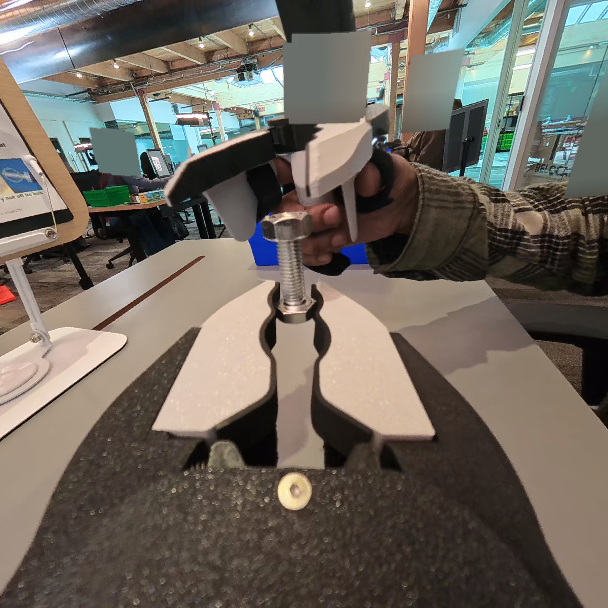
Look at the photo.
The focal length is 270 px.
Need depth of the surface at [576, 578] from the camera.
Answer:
14.5 cm
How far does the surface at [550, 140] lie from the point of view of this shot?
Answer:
299.6 cm
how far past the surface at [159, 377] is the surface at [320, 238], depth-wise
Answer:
13.6 cm
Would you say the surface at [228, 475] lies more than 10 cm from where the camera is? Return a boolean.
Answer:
false
